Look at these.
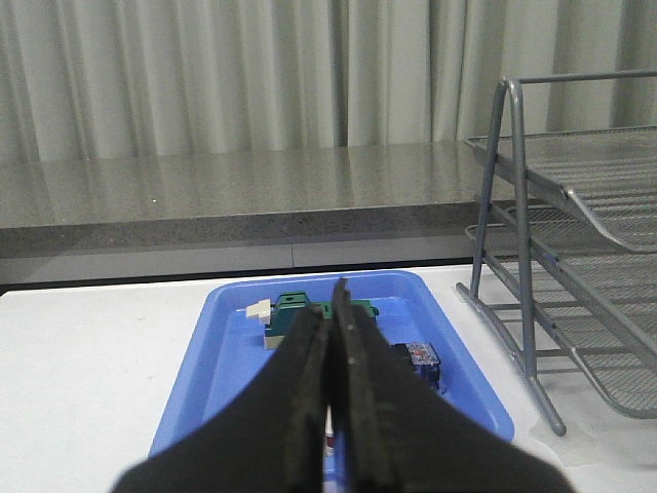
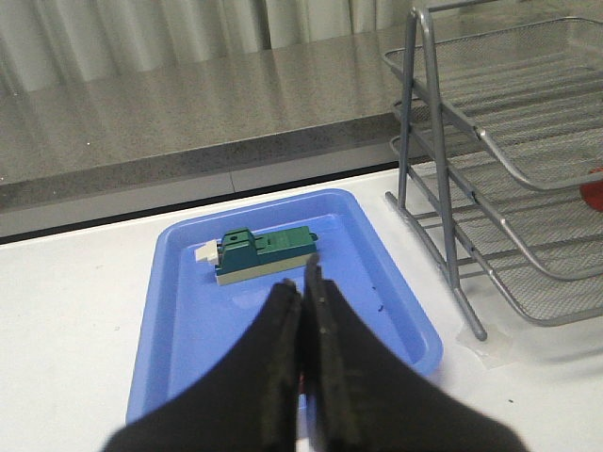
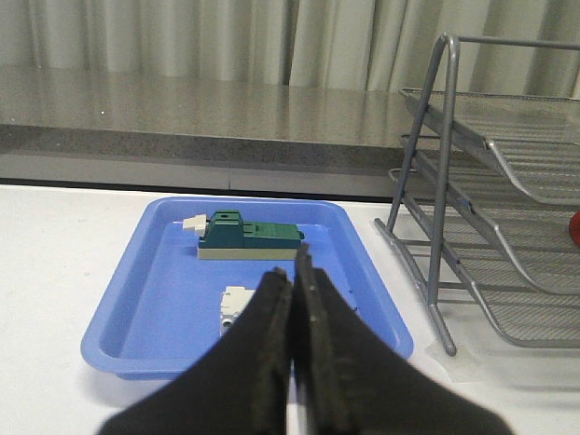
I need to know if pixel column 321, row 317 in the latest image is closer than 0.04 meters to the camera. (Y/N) N.
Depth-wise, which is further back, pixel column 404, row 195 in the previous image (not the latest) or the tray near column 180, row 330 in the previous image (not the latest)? pixel column 404, row 195 in the previous image (not the latest)
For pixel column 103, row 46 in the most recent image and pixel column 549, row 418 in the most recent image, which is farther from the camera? pixel column 103, row 46 in the most recent image
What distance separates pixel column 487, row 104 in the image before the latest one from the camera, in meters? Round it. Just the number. 0.49
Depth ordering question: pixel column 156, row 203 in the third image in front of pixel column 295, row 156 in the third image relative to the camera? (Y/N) Y.
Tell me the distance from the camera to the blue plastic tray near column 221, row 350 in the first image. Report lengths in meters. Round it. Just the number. 0.54
